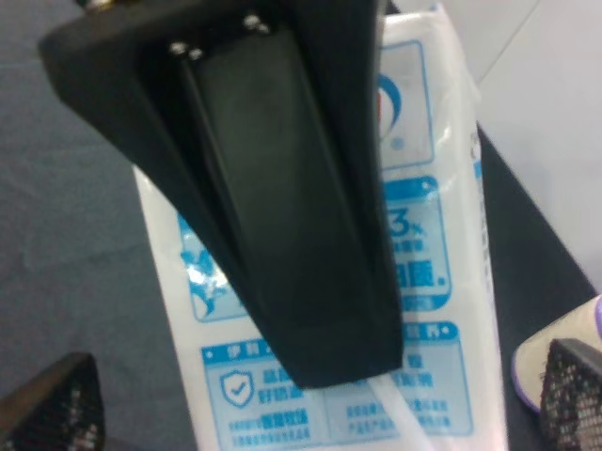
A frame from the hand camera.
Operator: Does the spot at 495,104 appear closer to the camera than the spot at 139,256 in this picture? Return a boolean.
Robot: false
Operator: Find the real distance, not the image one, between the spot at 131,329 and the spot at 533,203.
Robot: 388 millimeters
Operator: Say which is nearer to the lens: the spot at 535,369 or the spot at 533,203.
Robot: the spot at 535,369
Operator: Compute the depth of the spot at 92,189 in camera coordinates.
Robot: 435 millimeters
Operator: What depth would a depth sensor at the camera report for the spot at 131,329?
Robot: 391 millimeters
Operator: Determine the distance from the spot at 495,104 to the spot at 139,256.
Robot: 398 millimeters
